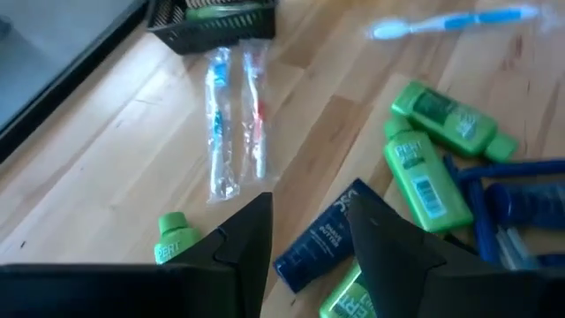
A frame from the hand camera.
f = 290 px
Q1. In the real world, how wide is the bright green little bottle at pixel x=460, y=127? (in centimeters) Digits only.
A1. 3.8

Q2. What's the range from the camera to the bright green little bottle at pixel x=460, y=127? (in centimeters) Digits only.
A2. 22.9

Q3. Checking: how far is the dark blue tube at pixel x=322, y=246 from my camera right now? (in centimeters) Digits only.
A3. 20.8

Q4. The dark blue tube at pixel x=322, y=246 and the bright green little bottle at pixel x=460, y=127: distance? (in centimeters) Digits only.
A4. 14.7

